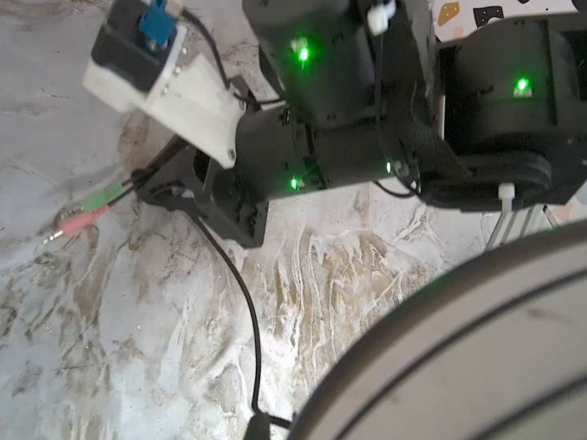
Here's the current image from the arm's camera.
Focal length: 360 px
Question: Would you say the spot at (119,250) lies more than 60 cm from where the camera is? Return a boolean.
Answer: False

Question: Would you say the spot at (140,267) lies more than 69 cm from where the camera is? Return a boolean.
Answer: False

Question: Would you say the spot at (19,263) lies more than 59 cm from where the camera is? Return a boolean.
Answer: False

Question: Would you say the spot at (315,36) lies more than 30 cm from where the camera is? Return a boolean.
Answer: False

